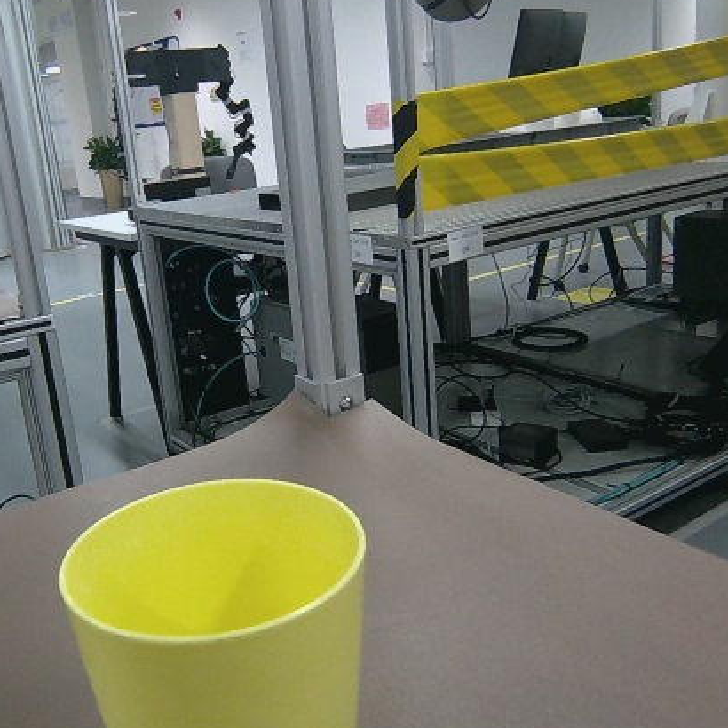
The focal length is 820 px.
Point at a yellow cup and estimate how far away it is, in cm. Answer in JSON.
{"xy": [213, 592], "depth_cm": 25.8}
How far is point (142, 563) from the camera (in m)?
0.246
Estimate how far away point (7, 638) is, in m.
0.339
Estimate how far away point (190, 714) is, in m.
0.184
